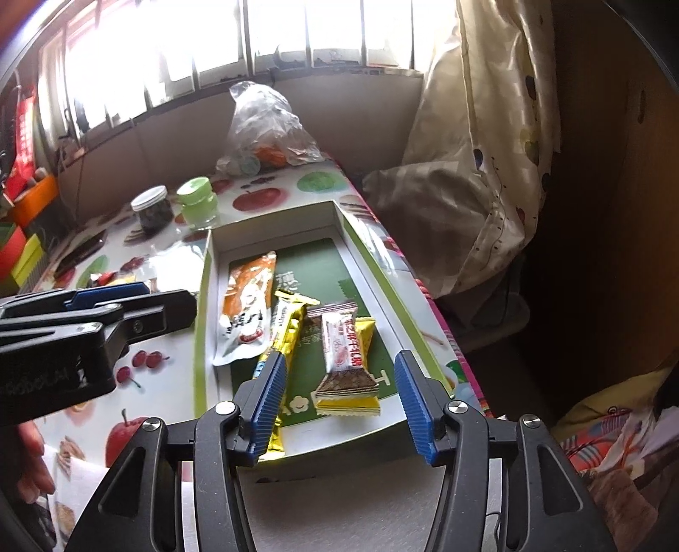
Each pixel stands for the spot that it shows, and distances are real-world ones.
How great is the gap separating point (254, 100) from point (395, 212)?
397 millimetres

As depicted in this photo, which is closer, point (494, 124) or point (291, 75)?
point (494, 124)

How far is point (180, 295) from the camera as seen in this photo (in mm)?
106

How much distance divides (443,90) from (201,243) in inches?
25.25

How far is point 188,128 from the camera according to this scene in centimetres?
47.6

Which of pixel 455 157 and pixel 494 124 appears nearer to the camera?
pixel 494 124

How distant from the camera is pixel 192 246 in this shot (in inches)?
12.36

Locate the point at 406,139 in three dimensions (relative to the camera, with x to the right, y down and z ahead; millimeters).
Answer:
(186, -411, 615)

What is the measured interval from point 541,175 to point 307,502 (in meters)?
0.63

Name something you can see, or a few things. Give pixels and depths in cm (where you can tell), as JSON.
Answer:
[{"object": "yellow pack", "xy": [366, 335]}, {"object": "pink-and-brown wafer pack", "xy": [341, 352], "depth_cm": 14.8}, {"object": "orange-and-white pouch", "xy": [248, 305], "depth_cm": 20.9}, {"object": "green-and-white box", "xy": [373, 271], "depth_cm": 21.7}, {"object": "gold bar", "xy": [288, 331], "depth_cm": 18.0}]

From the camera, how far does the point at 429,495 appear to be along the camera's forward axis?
0.11 m

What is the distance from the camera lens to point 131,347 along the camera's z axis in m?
0.20

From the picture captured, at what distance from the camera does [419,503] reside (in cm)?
10.7

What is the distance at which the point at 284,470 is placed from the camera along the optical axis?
130 mm

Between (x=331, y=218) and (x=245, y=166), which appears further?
(x=245, y=166)

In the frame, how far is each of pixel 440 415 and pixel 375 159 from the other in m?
0.69

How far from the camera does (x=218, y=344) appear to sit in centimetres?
19.6

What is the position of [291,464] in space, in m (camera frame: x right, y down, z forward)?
(-0.029, 0.108, 0.132)
